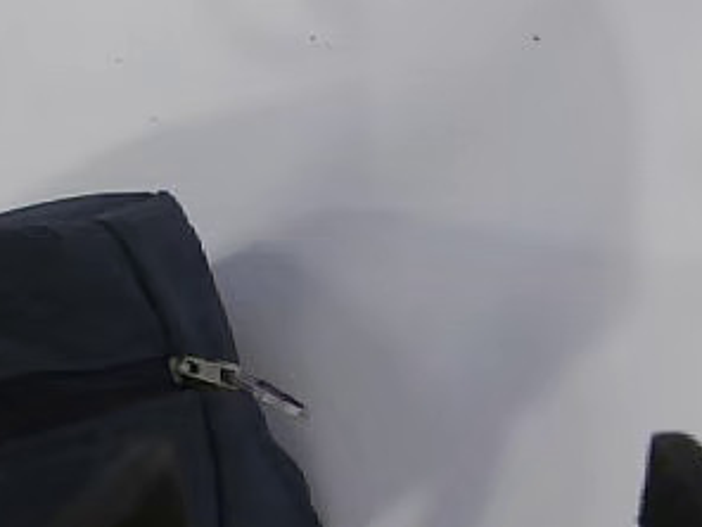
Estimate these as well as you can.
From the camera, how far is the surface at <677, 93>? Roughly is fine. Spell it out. three hundred seventy-nine millimetres
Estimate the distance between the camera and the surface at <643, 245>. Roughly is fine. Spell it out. three hundred sixty-seven millimetres
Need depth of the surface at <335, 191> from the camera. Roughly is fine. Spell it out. four hundred fourteen millimetres
